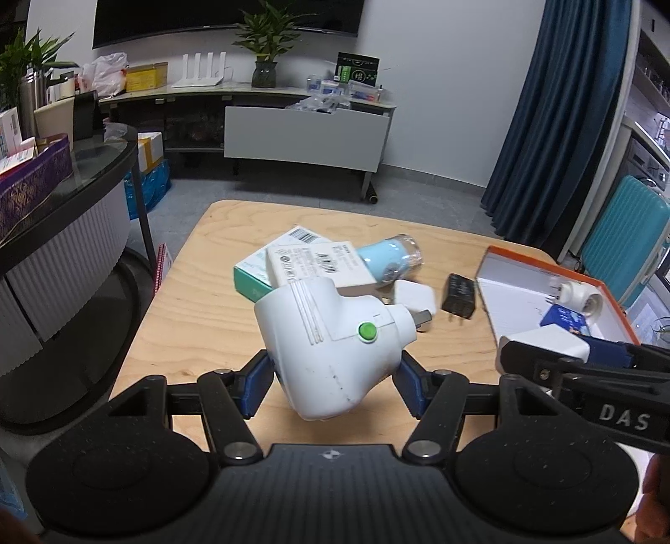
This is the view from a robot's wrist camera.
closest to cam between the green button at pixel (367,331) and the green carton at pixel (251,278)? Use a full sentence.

Looking at the green button at pixel (367,331) and the green carton at pixel (251,278), what sits nearer the lens is the green button.

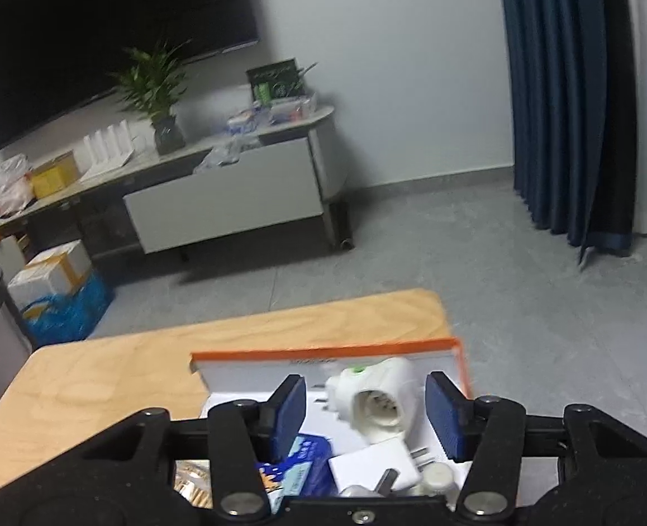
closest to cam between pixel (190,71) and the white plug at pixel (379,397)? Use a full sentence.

Looking at pixel (190,71) and the white plug at pixel (379,397), what sits nearer the lens is the white plug at pixel (379,397).

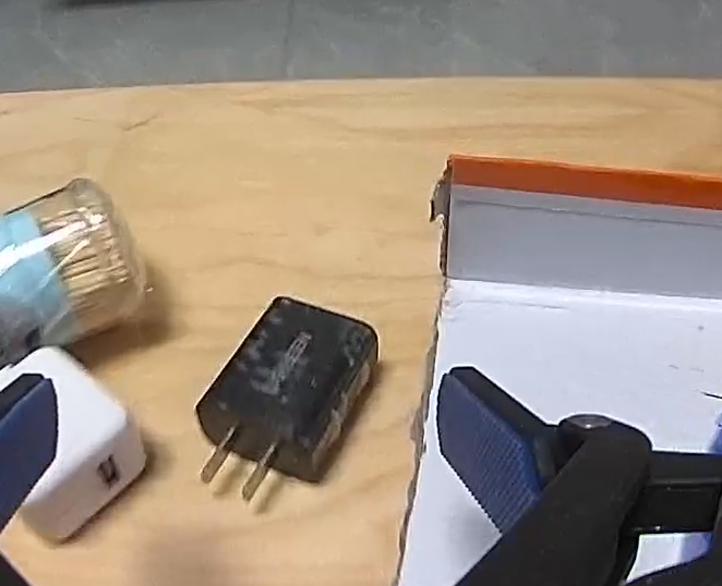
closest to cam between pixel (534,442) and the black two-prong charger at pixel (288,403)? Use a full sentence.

Looking at pixel (534,442) and the black two-prong charger at pixel (288,403), what sits nearer the lens is pixel (534,442).

